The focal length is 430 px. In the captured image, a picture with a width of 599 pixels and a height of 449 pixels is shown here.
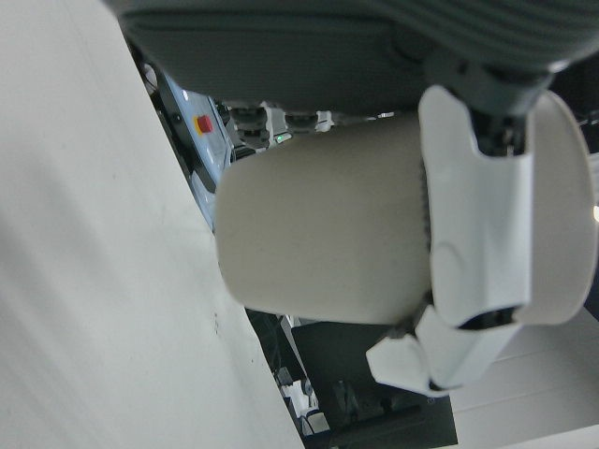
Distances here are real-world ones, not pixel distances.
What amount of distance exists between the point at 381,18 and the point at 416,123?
4.1cm

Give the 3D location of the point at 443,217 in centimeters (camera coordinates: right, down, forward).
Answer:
(2.7, -0.1, 8.2)

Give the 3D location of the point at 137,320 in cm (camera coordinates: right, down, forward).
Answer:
(-13.9, 8.3, 36.6)

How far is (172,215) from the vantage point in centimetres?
50.4

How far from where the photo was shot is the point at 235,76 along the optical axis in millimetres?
84

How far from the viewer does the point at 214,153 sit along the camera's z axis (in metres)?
0.706

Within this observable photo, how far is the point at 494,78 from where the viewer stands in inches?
2.63

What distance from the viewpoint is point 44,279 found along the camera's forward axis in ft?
0.887

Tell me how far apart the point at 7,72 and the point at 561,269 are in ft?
1.103

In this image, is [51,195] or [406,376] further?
[51,195]

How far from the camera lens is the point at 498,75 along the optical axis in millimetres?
67

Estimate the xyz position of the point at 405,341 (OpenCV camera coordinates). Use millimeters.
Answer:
(25, 29, 105)

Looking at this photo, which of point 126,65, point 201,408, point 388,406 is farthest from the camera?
point 388,406

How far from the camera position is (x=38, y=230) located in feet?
0.910

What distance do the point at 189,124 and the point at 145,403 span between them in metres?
0.410

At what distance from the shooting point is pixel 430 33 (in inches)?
2.48

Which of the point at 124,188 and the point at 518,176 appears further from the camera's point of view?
the point at 124,188

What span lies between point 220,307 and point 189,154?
9.62 inches

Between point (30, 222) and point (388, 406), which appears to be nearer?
point (30, 222)

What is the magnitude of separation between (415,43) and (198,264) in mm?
506

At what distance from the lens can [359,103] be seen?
0.093 meters

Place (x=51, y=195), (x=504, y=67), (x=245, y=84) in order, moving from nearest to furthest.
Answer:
1. (x=504, y=67)
2. (x=245, y=84)
3. (x=51, y=195)

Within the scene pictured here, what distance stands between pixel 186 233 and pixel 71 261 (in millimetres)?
235
